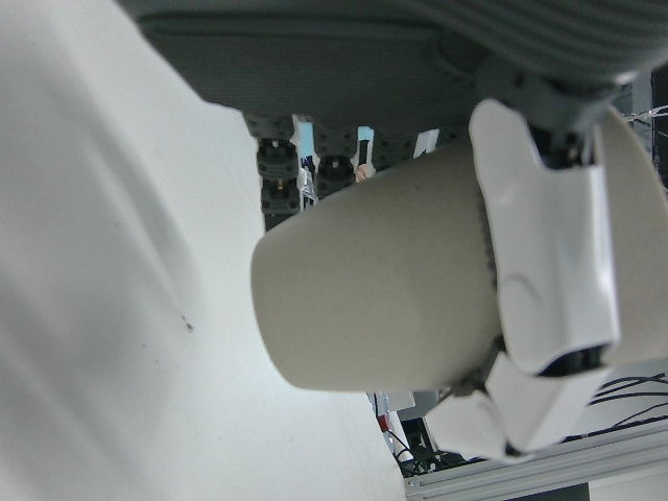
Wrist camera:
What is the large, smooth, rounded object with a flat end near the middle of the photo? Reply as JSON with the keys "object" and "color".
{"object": "cup", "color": "beige"}
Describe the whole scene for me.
A close, tilted view shows robot gripper parts in dark grey, black and white around a smooth beige, cup-like object. A plain white surface fills the left side. Cables and other equipment can be seen in the background on the right.
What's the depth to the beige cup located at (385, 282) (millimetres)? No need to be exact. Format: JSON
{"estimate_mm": 106}
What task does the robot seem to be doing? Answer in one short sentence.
It seems to be gripping or handling a beige cup above a white surface.
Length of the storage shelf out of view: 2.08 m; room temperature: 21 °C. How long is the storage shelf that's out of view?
2.08 m
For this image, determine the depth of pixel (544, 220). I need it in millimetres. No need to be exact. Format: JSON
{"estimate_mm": 75}
